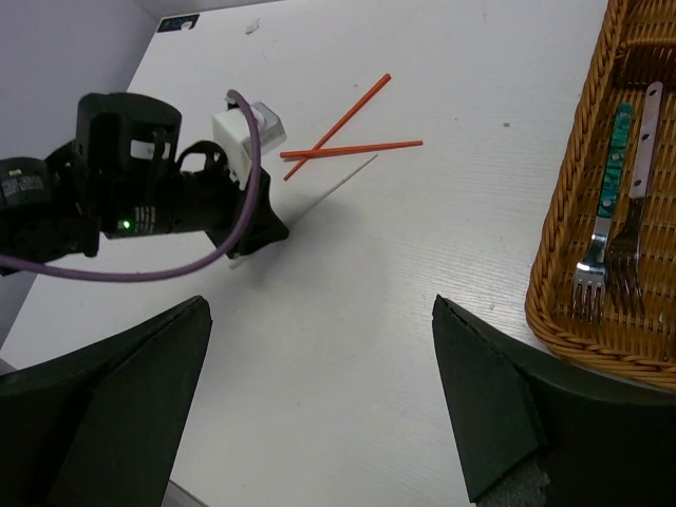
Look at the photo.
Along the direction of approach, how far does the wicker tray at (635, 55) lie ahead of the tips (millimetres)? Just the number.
283
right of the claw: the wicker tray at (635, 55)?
yes
